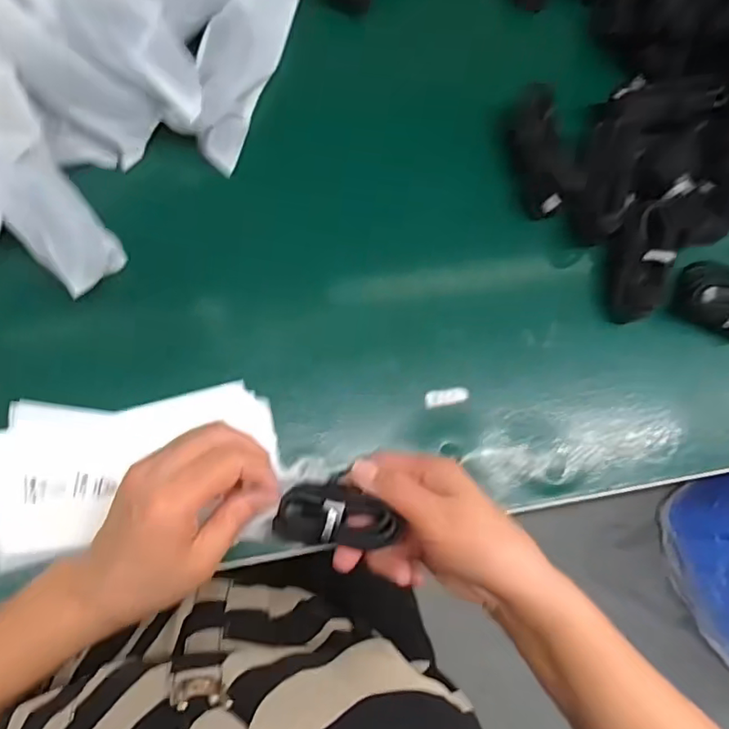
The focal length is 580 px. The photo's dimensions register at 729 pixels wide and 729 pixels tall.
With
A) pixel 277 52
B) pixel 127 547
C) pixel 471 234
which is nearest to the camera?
pixel 127 547

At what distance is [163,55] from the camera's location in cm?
38.1

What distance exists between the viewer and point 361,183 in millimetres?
476

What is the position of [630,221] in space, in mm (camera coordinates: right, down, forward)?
(180, -88, 445)

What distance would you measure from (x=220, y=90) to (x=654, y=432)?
1.221ft

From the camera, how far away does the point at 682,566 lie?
3.812ft

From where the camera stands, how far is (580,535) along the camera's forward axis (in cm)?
116.3

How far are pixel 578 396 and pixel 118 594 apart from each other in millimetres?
330

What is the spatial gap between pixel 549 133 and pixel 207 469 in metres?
0.332

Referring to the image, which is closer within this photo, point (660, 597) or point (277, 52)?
point (277, 52)

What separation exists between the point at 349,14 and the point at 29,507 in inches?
15.61

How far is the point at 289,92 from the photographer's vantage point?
0.454 metres

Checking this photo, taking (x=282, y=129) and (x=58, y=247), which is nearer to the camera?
(x=58, y=247)

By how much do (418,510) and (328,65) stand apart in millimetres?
324

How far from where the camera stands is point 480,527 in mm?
307

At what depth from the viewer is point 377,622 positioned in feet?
1.313

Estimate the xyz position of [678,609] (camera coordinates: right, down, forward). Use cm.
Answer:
(64.5, 51.9, 116.7)

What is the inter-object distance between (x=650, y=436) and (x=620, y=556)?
0.887 meters

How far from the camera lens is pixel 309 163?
1.528 ft

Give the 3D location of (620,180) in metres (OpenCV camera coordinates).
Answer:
(0.172, -0.115, 0.448)

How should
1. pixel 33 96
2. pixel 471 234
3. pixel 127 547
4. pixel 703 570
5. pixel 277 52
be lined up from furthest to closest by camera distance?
pixel 703 570
pixel 471 234
pixel 277 52
pixel 33 96
pixel 127 547

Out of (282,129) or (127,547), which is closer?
(127,547)

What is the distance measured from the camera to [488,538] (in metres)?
0.305
